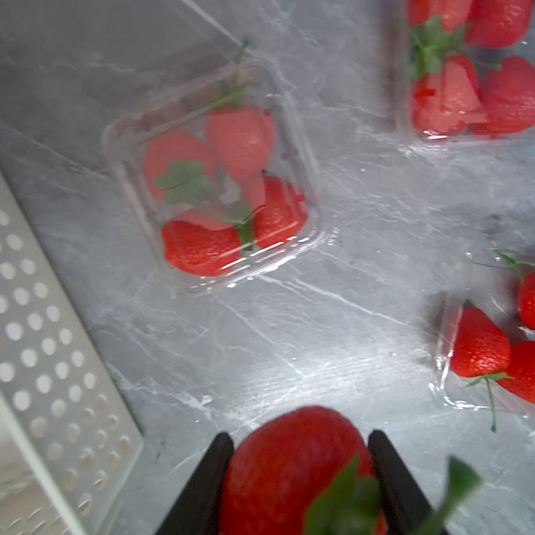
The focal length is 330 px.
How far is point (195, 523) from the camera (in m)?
0.06
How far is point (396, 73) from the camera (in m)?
0.21
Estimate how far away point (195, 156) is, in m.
0.18
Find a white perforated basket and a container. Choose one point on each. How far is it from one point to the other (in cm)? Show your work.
White perforated basket: at (17, 277), depth: about 17.8 cm
Container: at (208, 156), depth: about 17.8 cm
Gap across the image: about 11.9 cm
Depth gap = 17.8 - 17.8 = 0.0 cm
Straight-line distance = sqrt(gap across the image^2 + depth gap^2) = sqrt(11.9^2 + 0.0^2) = 11.9 cm
